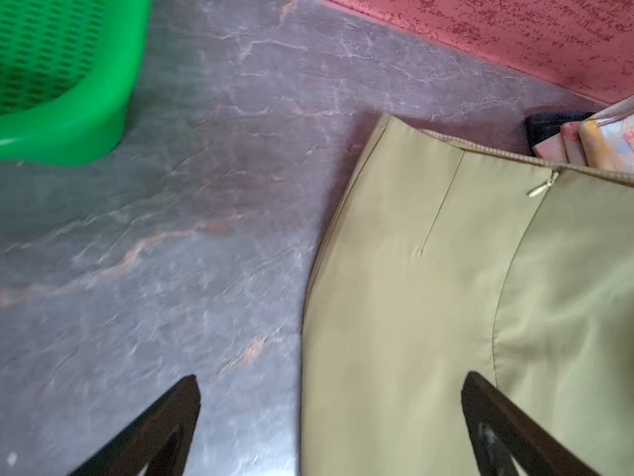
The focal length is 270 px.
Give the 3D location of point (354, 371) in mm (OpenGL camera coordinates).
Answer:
(34, -109, -233)

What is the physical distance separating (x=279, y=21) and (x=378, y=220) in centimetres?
22.4

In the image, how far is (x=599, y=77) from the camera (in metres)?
0.456

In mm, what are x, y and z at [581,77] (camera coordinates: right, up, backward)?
(480, 272, -456)

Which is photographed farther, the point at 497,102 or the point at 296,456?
the point at 497,102

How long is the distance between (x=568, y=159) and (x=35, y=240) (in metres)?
0.566

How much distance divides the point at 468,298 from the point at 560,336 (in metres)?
0.085

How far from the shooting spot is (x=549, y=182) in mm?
219

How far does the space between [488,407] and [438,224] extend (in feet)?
0.651

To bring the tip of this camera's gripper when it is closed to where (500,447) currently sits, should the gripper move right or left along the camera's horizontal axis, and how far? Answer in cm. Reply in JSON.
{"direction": "right", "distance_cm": 5.0}

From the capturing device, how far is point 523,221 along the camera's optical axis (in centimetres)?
23.3

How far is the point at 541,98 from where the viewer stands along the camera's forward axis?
41.5 centimetres

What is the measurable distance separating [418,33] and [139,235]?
1.306 feet

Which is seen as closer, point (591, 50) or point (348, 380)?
point (348, 380)

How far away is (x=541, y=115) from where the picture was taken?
1.222 ft

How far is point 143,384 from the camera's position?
0.195 m

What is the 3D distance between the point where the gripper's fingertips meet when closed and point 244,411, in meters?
0.150

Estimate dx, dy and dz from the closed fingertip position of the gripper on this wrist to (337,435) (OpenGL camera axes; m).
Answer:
(0.013, -0.103, -0.128)

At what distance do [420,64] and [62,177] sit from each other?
0.388 meters

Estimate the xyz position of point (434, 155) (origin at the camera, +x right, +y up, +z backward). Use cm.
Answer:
(11.4, 7.5, -25.2)

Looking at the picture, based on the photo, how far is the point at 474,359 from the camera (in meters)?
0.253

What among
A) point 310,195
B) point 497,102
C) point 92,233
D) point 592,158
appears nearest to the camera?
point 92,233

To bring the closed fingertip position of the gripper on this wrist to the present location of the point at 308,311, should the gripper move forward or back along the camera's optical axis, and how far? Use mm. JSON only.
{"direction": "forward", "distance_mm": 141}

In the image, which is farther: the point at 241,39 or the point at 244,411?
the point at 241,39

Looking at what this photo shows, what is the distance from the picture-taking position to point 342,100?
0.292 m

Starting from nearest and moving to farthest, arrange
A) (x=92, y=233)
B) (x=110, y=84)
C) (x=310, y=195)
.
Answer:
(x=110, y=84) → (x=92, y=233) → (x=310, y=195)

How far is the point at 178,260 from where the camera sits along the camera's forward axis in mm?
215
